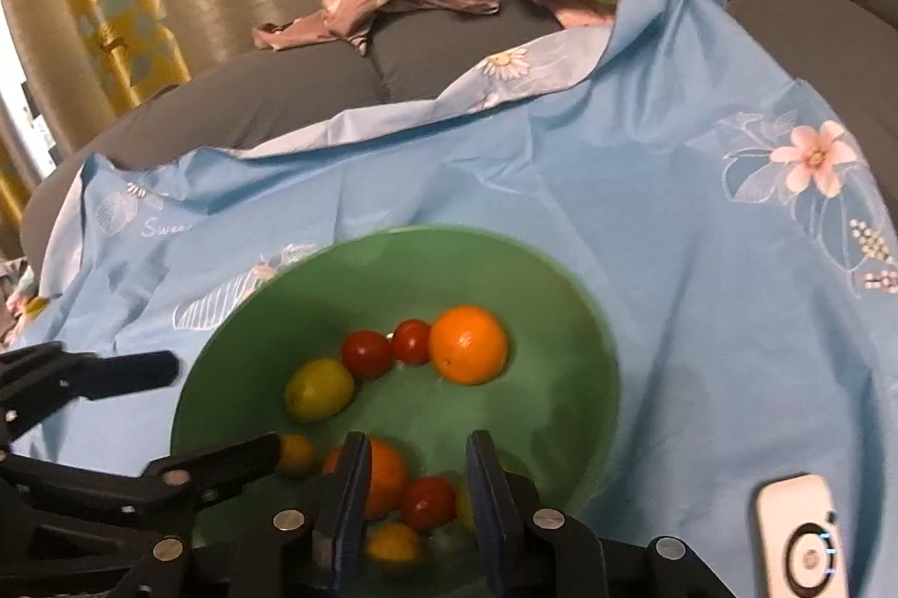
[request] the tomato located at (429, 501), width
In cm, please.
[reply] 2.5 centimeters.
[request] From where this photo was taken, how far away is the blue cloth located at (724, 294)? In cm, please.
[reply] 23.8 centimeters.
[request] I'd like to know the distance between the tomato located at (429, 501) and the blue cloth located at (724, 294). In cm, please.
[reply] 24.9 centimeters.
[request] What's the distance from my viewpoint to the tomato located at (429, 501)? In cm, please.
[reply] 17.6 centimeters.
